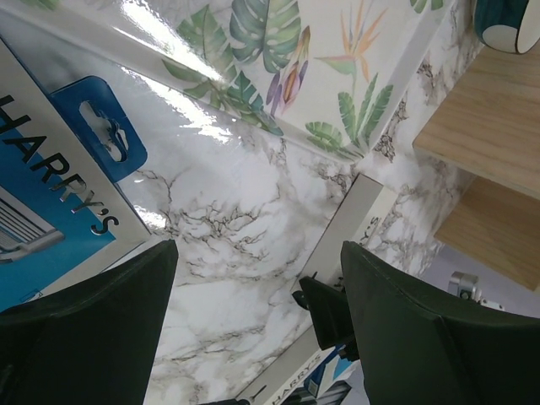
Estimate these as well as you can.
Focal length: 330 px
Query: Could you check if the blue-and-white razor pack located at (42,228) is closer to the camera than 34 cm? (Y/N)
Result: Y
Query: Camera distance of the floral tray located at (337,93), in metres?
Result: It's about 0.275 m away.
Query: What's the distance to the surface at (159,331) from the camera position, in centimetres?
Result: Its depth is about 13.1 cm.
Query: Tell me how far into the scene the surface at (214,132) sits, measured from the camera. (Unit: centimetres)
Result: Maybe 22.0 cm.
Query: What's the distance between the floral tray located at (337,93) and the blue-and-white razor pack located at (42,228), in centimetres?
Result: I'd say 22.9 cm.
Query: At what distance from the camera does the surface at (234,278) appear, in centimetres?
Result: Estimated at 31.5 cm.
